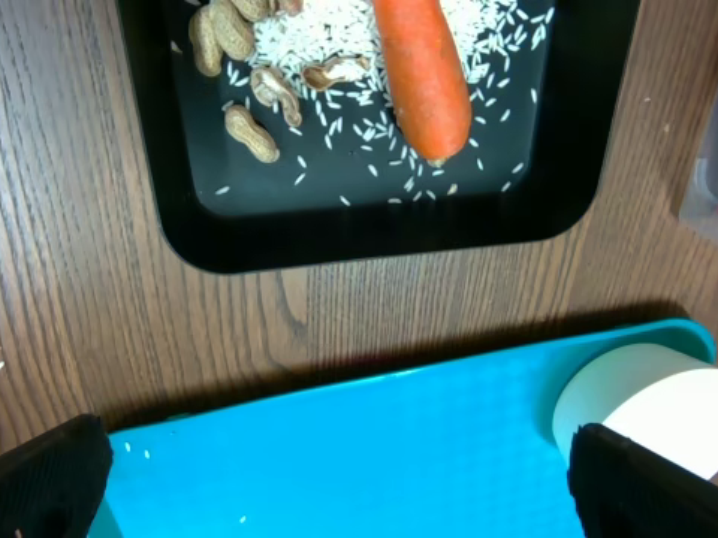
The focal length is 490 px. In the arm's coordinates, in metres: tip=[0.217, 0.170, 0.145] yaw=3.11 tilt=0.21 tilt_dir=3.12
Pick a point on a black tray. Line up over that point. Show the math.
Black tray: pixel (284, 224)
Going straight down, the gripper lands at: (272, 203)
Gap right in the image ≈ 0.004 m
Gap up in the image ≈ -0.010 m
Image right, in the arm's axes = (cos(yaw), sin(yaw)) = (cos(3.11), sin(3.11)) = (-1.000, 0.032)
Image up, in the arm's axes = (-sin(yaw), cos(yaw)) = (-0.032, -1.000)
Move = gap right × image right + gap up × image up = 0.004 × (-1.000, 0.032) + (-0.010) × (-0.032, -1.000) = (-0.004, 0.010) m
New position = tip + move = (0.217, 0.170) + (-0.004, 0.010) = (0.213, 0.180) m
Length of the move = √((-0.004)² + 0.010²) = 0.011 m
Already lined up (within 0.02 m)? 0.011 < 0.02, so yes
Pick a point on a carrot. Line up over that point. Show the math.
Carrot: pixel (424, 66)
Going straight down, the gripper lands at: (272, 203)
Gap right in the image ≈ 0.058 m
Gap up in the image ≈ 0.061 m
Image right, in the arm's axes = (cos(yaw), sin(yaw)) = (cos(3.11), sin(3.11)) = (-1.000, 0.032)
Image up, in the arm's axes = (-sin(yaw), cos(yaw)) = (-0.032, -1.000)
Move = gap right × image right + gap up × image up = 0.058 × (-1.000, 0.032) + 0.061 × (-0.032, -1.000) = (-0.060, -0.059) m
New position = tip + move = (0.217, 0.170) + (-0.060, -0.059) = (0.157, 0.111) m
Length of the move = √((-0.060)² + (-0.059)²) = 0.084 m
Already lined up (within 0.02 m)? 0.084 ≥ 0.02, so no
